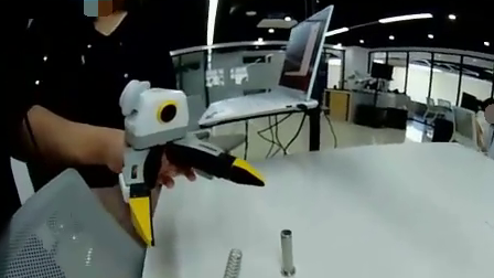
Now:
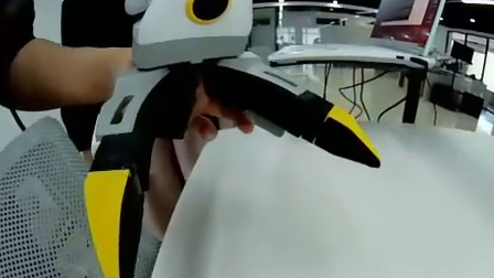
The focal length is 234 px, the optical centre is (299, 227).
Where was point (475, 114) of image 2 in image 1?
[401, 126]
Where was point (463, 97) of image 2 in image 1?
[387, 112]
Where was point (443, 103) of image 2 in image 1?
[368, 122]
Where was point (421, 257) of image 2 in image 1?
[305, 231]
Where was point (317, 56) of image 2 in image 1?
[232, 117]
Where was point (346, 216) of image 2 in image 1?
[258, 219]
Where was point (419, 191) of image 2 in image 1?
[309, 197]
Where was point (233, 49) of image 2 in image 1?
[180, 133]
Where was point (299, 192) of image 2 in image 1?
[229, 212]
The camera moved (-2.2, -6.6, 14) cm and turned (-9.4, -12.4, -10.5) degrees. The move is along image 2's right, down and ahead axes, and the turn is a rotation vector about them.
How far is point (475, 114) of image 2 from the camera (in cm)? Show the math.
In image 1: (401, 126)
Lens distortion: too large to triangulate
Estimated depth ≈ 325.1 cm
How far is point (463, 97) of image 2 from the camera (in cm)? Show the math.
In image 1: (387, 112)
Lens distortion: too large to triangulate
Estimated depth ≈ 316.9 cm
